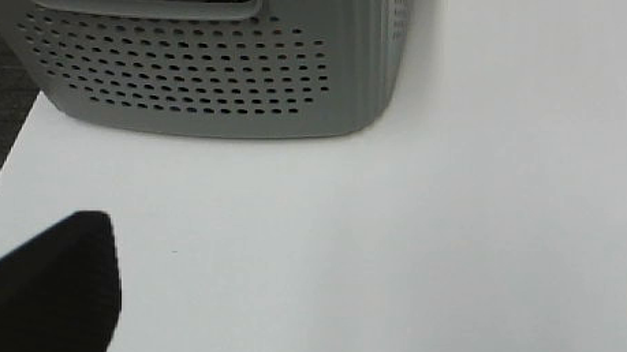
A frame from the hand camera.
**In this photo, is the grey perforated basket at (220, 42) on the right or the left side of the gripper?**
Left

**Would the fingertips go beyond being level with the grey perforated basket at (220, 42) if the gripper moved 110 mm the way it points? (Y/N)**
N

